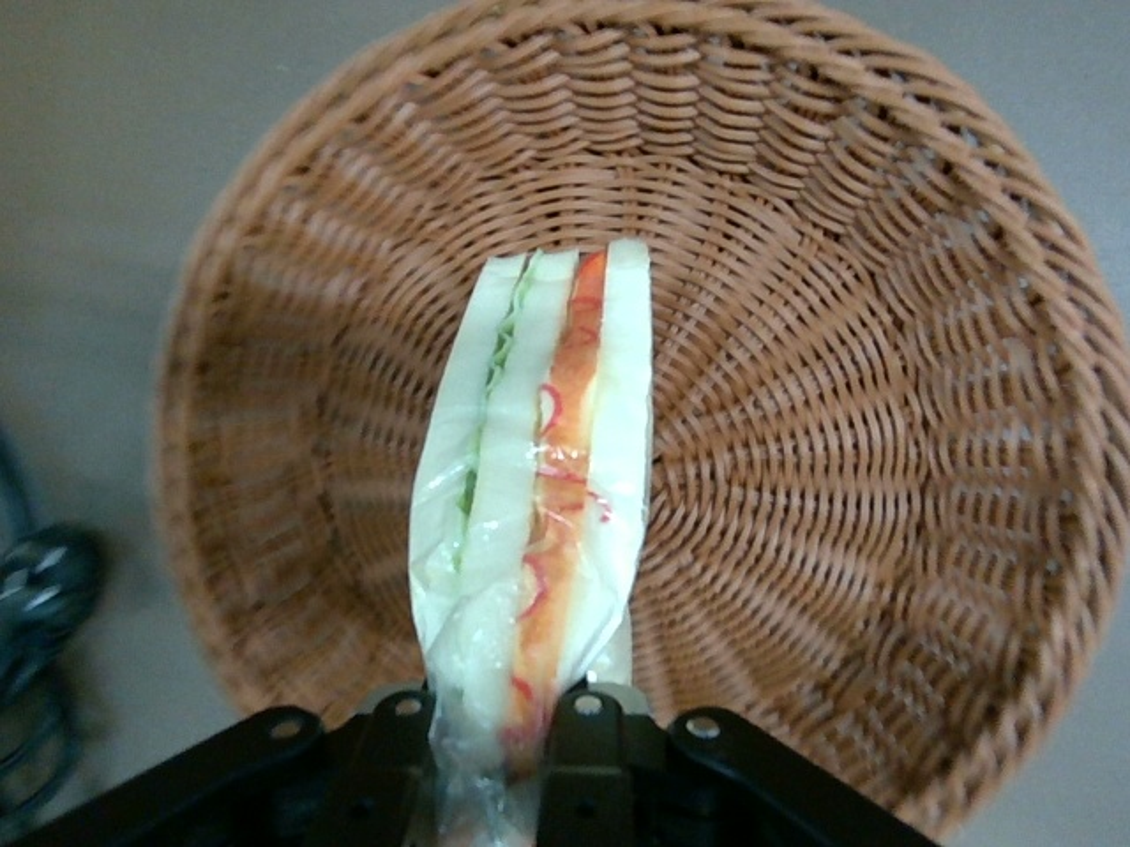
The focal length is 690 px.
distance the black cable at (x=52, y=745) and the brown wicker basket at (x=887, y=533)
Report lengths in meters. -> 0.37 m
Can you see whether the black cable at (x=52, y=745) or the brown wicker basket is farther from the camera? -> the black cable
